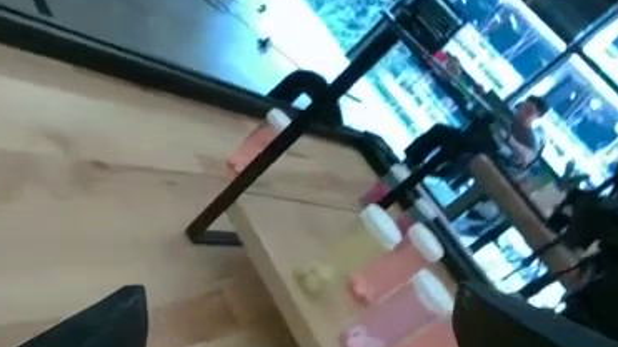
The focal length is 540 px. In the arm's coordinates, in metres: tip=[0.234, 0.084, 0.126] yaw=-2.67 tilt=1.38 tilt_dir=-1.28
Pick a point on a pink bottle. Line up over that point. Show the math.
Pink bottle: pixel (397, 266)
Spot straight below the gripper: below the image
Offset right in the image ≈ 0.163 m
Offset up in the image ≈ 0.192 m
Image right, in the arm's axes = (cos(yaw), sin(yaw)) = (cos(-2.67), sin(-2.67)) = (-0.891, -0.454)
Image up, in the arm's axes = (-sin(yaw), cos(yaw)) = (0.454, -0.891)
Move = offset right × image right + offset up × image up = 0.163 × (-0.891, -0.454) + 0.192 × (0.454, -0.891) = (-0.058, -0.245) m
Target = tip + move = (0.234, 0.084) + (-0.058, -0.245) = (0.176, -0.161) m
Length of the move = √((-0.058)² + (-0.245)²) = 0.252 m
Lined up to begin with (within 0.02 m)? 0.252 ≥ 0.02, so no
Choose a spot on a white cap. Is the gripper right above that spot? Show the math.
White cap: pixel (382, 226)
Spot straight below the gripper: below the image
Offset right in the image ≈ 0.111 m
Offset up in the image ≈ 0.163 m
Image right, in the arm's axes = (cos(yaw), sin(yaw)) = (cos(-2.67), sin(-2.67)) = (-0.891, -0.454)
Image up, in the arm's axes = (-sin(yaw), cos(yaw)) = (0.454, -0.891)
Move = offset right × image right + offset up × image up = 0.111 × (-0.891, -0.454) + 0.163 × (0.454, -0.891) = (-0.025, -0.196) m
Target = tip + move = (0.234, 0.084) + (-0.025, -0.196) = (0.209, -0.112) m
Length of the move = √((-0.025)² + (-0.196)²) = 0.198 m
Lined up (within 0.02 m)? 0.198 ≥ 0.02, so no
